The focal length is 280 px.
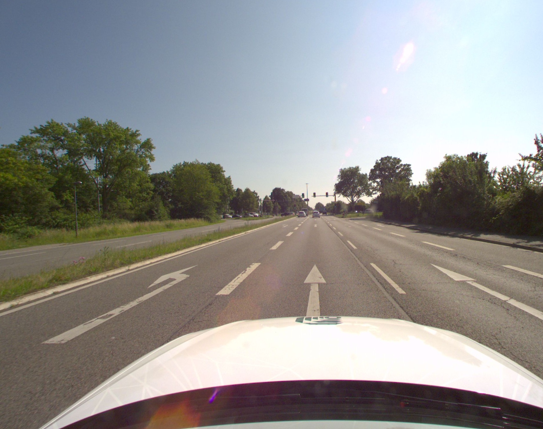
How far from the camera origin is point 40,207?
115ft

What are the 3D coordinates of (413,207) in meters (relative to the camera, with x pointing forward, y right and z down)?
(28.89, 15.86, -0.80)

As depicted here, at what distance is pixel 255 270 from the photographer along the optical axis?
7.59 meters

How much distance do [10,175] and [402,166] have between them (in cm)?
5537

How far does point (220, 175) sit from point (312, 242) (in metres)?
70.5

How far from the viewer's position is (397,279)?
588 cm

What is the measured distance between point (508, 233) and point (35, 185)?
43047 millimetres

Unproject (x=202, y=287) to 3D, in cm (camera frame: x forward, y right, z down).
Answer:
(610, -137, 149)

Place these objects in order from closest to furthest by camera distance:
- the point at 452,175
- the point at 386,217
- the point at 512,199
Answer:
the point at 512,199 → the point at 452,175 → the point at 386,217

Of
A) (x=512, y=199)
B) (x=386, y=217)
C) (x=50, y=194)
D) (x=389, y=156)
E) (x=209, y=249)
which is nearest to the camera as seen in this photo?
(x=209, y=249)

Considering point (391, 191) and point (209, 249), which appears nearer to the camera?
point (209, 249)

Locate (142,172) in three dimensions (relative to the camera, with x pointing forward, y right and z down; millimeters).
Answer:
(53025, -21836, -7233)

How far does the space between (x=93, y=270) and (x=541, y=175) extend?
745 inches

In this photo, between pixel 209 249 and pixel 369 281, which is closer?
pixel 369 281

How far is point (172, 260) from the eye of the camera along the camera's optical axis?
9646 millimetres

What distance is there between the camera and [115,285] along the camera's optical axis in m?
6.56

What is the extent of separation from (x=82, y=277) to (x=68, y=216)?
123ft

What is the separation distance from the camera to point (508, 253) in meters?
8.67

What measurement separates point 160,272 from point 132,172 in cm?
4964

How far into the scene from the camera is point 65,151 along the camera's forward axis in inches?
1828

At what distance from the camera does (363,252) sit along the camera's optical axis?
32.3 ft

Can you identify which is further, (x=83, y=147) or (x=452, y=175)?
(x=83, y=147)

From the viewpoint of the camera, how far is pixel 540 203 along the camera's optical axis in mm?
12041
